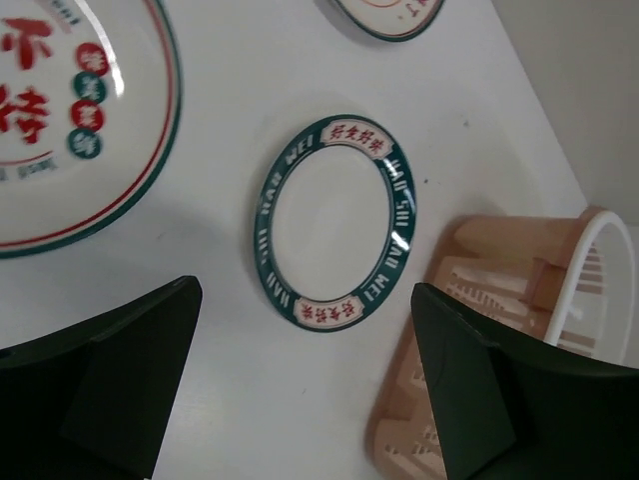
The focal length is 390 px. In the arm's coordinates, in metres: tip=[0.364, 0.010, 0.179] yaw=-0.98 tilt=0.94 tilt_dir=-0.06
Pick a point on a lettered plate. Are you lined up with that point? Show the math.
Lettered plate: at (333, 232)
Where the gripper would land, going straight down: (161, 233)
Error right in the picture ≈ 0.162 m
Error up in the picture ≈ -0.016 m
Picture right, in the arm's axes = (cos(yaw), sin(yaw)) = (cos(-0.98), sin(-0.98)) = (0.557, -0.830)
Picture up, in the arm's axes = (-sin(yaw), cos(yaw)) = (0.830, 0.557)
Move = error right × picture right + error up × picture up = 0.162 × (0.557, -0.830) + (-0.016) × (0.830, 0.557) = (0.077, -0.143) m
Goal = tip + move = (0.364, 0.010) + (0.077, -0.143) = (0.441, -0.133) m
Length of the move = √(0.077² + (-0.143)²) = 0.162 m
Lined up (within 0.02 m)? 0.162 ≥ 0.02, so no
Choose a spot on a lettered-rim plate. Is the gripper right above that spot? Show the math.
Lettered-rim plate: at (357, 132)
Where the gripper would land, going straight down: (161, 233)
Error right in the picture ≈ 0.174 m
Error up in the picture ≈ 0.077 m
Picture right, in the arm's axes = (cos(yaw), sin(yaw)) = (cos(-0.98), sin(-0.98)) = (0.557, -0.830)
Picture up, in the arm's axes = (-sin(yaw), cos(yaw)) = (0.830, 0.557)
Move = error right × picture right + error up × picture up = 0.174 × (0.557, -0.830) + 0.077 × (0.830, 0.557) = (0.161, -0.102) m
Goal = tip + move = (0.364, 0.010) + (0.161, -0.102) = (0.525, -0.092) m
Length of the move = √(0.161² + (-0.102)²) = 0.191 m
Lined up (within 0.02 m)? 0.191 ≥ 0.02, so no
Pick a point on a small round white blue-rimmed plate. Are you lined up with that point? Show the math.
Small round white blue-rimmed plate: at (393, 20)
Where the gripper would land, going straight down: (161, 233)
Error right in the picture ≈ 0.220 m
Error up in the picture ≈ 0.182 m
Picture right, in the arm's axes = (cos(yaw), sin(yaw)) = (cos(-0.98), sin(-0.98)) = (0.557, -0.830)
Picture up, in the arm's axes = (-sin(yaw), cos(yaw)) = (0.830, 0.557)
Move = error right × picture right + error up × picture up = 0.220 × (0.557, -0.830) + 0.182 × (0.830, 0.557) = (0.274, -0.081) m
Goal = tip + move = (0.364, 0.010) + (0.274, -0.081) = (0.638, -0.071) m
Length of the move = √(0.274² + (-0.081)²) = 0.286 m
Lined up (within 0.02 m)? 0.286 ≥ 0.02, so no
